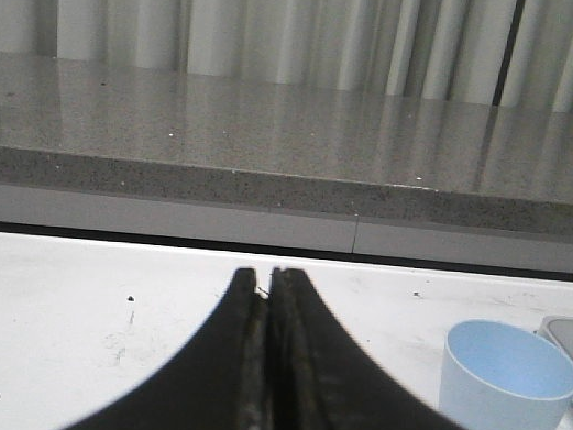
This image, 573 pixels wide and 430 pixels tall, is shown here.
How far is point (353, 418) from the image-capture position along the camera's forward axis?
0.218 feet

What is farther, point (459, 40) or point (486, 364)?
point (459, 40)

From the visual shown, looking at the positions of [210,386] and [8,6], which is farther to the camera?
[8,6]

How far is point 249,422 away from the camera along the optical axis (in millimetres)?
68

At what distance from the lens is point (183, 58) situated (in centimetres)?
119.6

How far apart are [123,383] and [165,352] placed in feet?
0.15

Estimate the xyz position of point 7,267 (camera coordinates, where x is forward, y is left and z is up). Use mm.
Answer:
(521, 268, -50)

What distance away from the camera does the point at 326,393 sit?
0.236ft

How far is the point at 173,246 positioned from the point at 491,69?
0.89m

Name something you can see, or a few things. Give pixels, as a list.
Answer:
- cup [505, 387]

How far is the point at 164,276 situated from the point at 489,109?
0.86m

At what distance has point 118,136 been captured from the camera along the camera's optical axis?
2.097 ft

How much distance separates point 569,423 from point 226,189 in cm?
36.8

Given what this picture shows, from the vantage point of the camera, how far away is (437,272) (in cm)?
61.8

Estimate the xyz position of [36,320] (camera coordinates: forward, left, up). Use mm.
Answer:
(450, 206, -87)

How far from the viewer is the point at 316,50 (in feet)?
3.89

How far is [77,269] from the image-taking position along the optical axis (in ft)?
1.74

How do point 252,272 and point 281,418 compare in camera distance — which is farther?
point 252,272
